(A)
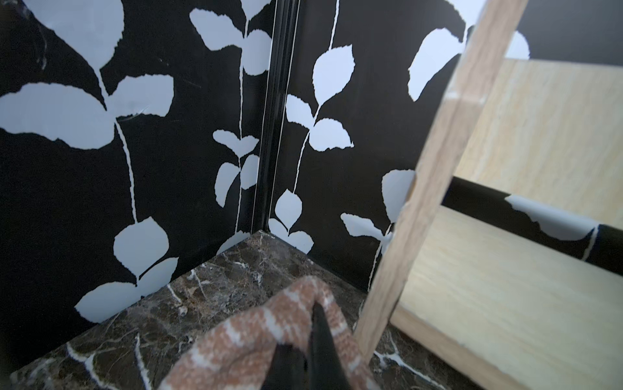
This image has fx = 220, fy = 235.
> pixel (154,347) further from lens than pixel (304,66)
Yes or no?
No
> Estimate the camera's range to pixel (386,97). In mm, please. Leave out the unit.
356
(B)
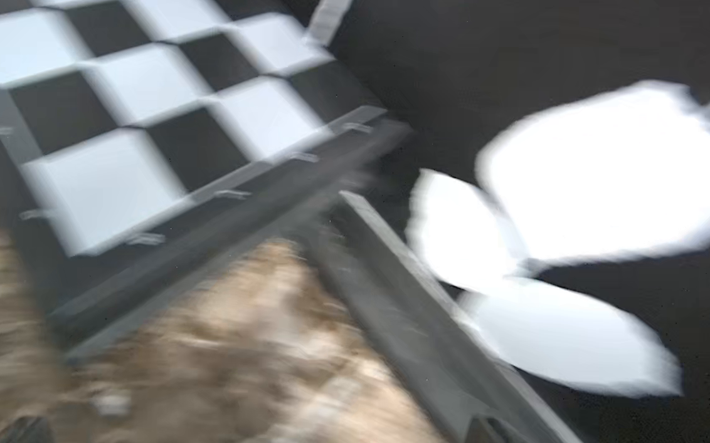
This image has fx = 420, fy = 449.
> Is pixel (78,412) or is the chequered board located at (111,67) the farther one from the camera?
chequered board located at (111,67)
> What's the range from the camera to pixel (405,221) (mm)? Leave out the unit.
296
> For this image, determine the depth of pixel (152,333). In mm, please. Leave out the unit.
159
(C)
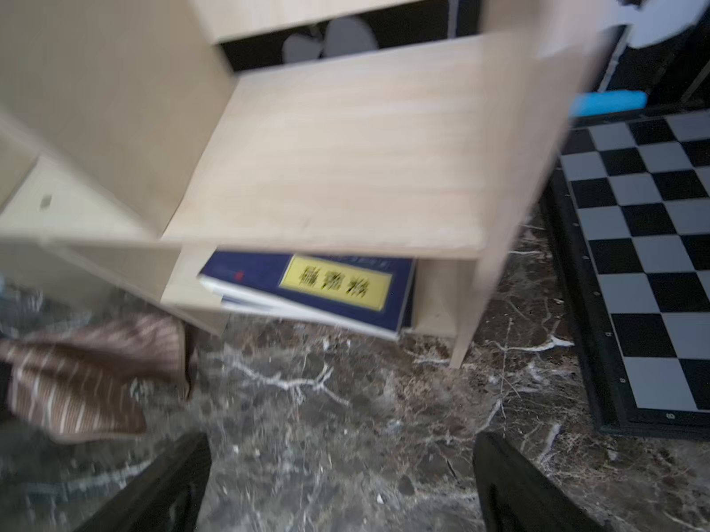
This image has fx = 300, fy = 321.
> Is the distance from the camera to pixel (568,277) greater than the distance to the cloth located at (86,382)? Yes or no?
Yes
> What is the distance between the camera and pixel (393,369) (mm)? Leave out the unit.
361
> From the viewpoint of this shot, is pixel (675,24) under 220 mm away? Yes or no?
No
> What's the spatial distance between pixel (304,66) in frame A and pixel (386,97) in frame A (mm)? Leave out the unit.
168
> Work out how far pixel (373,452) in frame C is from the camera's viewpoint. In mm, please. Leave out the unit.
325
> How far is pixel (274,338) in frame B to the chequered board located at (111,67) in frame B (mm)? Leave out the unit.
133
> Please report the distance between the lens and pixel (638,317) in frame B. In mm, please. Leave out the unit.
243
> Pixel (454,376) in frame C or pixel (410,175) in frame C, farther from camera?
pixel (454,376) in frame C
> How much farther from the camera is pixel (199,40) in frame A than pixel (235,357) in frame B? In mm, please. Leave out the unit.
139
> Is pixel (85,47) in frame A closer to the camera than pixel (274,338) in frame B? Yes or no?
No
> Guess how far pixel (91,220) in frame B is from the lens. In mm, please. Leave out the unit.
130
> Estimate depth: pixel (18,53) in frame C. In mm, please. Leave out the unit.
118
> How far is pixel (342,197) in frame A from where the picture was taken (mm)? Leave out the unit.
439
